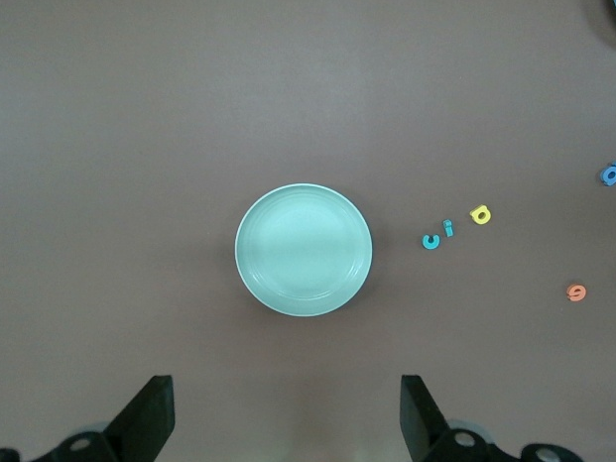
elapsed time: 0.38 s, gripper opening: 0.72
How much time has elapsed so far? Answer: 0.38 s
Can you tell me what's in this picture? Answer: A round mint-green plate sits on a plain grey-brown surface with a few small colourful letter-like pieces to its right and two dark gripper parts at the bottom edge.
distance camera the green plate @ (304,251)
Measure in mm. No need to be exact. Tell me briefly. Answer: Around 576 millimetres.
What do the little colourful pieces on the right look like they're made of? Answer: They look like they're made of plastic or foam.
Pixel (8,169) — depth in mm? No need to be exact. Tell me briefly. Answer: Roughly 564 millimetres.
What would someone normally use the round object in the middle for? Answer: It's normally used for serving or holding food.
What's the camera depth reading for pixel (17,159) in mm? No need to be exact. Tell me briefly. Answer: 561 millimetres or so.
